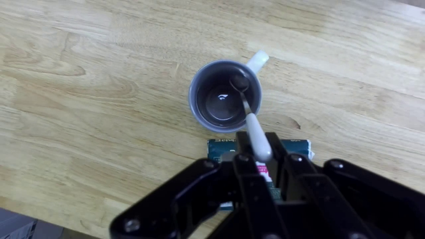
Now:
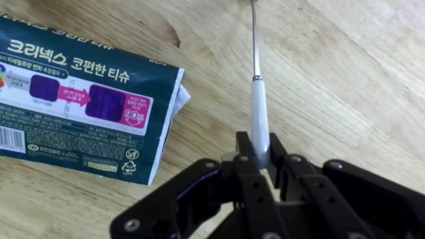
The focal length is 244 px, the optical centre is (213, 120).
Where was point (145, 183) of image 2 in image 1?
hidden
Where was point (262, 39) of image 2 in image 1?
[345, 110]
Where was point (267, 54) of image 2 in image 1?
[351, 117]
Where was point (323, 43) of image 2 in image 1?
[383, 100]
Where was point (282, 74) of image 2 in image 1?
[364, 125]
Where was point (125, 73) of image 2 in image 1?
hidden
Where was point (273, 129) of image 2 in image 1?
[371, 158]
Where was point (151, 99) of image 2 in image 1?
hidden
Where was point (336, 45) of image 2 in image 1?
[392, 98]
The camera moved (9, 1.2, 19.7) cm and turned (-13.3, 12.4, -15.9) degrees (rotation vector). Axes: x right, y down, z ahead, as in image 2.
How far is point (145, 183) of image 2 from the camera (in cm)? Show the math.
Match in image 1: hidden, so can't triangulate
Estimated depth ≈ 22.6 cm
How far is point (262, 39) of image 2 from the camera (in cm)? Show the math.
Match in image 1: (345, 110)
Lens distortion: small
With the camera's turn undone = (345, 110) rotated by (13.3, -12.4, 15.9) degrees = (291, 83)
Shift in y = 83 - 39 = 44 px
Pixels from centre = 83 - 120 = -37 px
Depth = (focal length × move down - pixels from centre × move ahead) / shift = (244 × 1.2 - (-37) × 19.7) / 44 = (292.8 - (-728.9)) / 44 = 1021.7 / 44 = 23.2 cm
